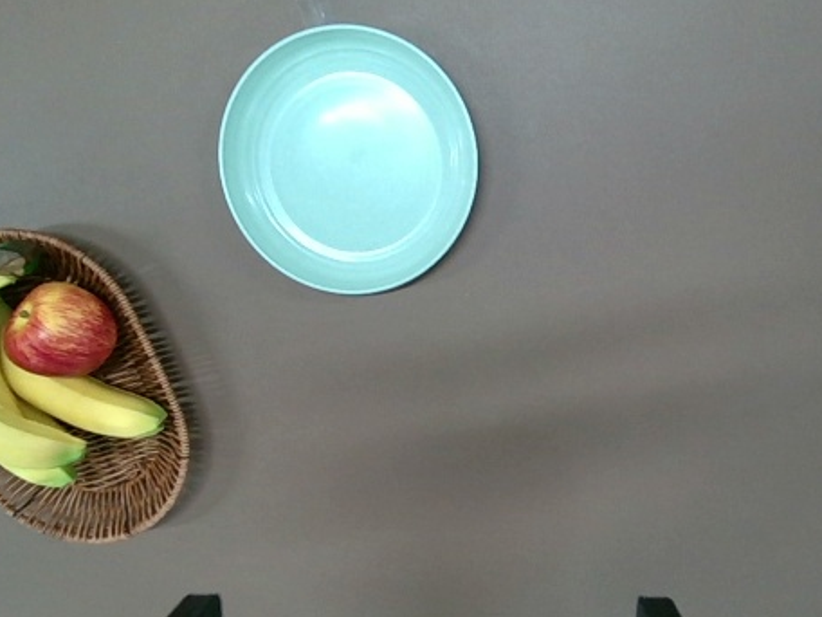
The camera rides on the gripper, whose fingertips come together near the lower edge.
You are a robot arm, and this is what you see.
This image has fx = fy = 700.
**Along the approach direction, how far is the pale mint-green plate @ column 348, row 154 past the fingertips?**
~39.5 centimetres

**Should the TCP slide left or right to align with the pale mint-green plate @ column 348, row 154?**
Left

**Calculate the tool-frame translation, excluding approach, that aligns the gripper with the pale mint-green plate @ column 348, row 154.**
Left 8.9 centimetres and up 17.8 centimetres

